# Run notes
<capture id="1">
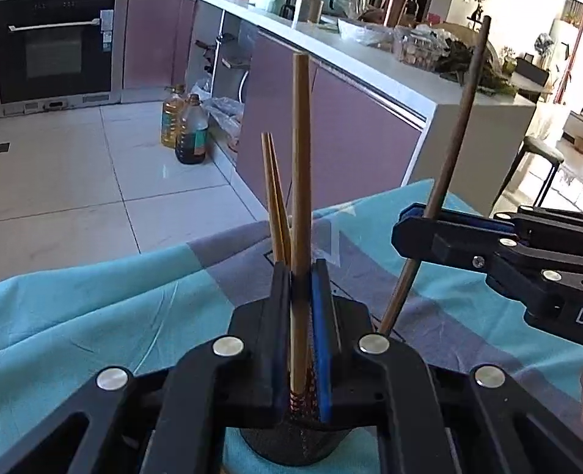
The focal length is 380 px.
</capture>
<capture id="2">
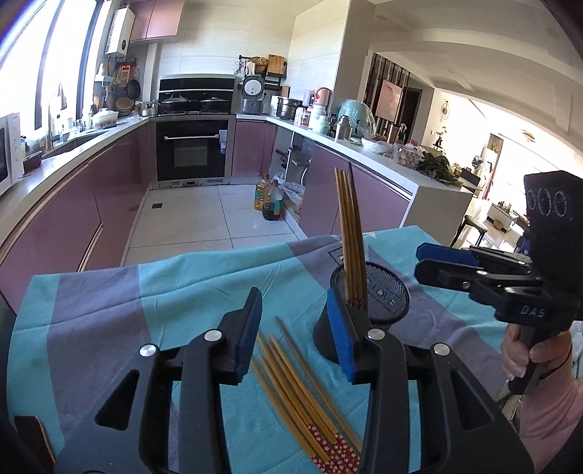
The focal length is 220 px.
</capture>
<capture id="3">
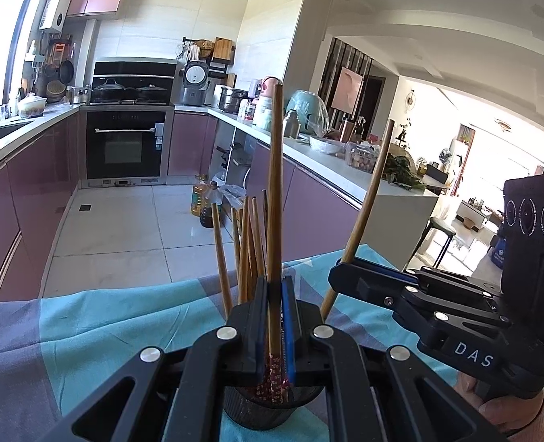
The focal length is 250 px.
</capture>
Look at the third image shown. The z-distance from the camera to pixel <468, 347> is 0.08 m.
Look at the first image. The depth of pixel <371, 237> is 0.42 m.
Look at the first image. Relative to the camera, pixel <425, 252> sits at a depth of 0.18 m.
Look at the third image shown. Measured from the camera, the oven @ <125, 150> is 1.78 m away.
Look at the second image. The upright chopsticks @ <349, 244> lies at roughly 0.18 m from the camera.
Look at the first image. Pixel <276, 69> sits 1.05 m from the camera.
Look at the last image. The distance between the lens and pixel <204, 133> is 2.05 m.
